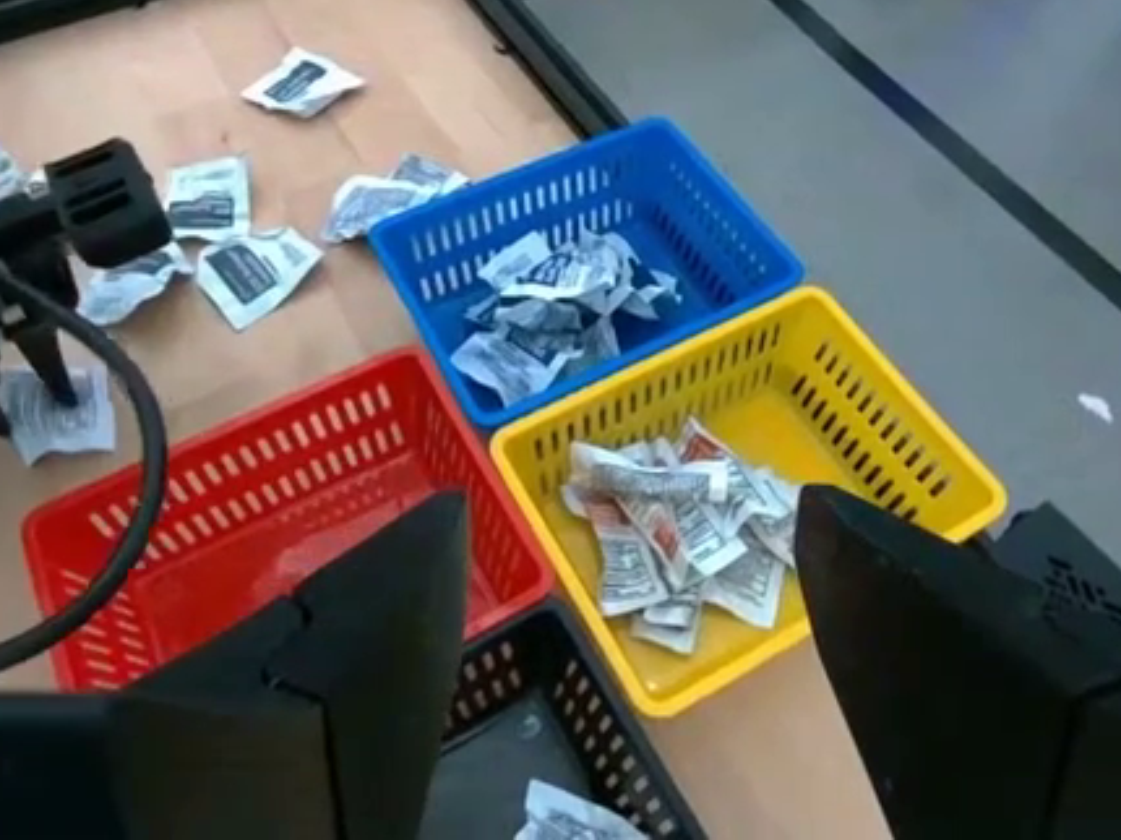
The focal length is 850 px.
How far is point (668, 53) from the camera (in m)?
1.772
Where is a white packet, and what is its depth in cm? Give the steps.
Location: (251, 267)
Edge pixels: (212, 301), (298, 234)
Size in the image = sqrt((298 - 212)^2 + (301 - 234)^2) = 109 px
True size ≈ 5.4 cm
Depth = focal length * true size / size in the image = 850 * 5.4 / 109 = 42.1 cm
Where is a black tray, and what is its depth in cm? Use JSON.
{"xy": [540, 723], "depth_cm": 30.3}
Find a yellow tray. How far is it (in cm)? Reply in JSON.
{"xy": [786, 379], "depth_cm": 37.1}
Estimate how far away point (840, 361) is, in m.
0.339
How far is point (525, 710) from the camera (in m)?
0.305
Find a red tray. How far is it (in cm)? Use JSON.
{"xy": [293, 478], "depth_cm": 33.8}
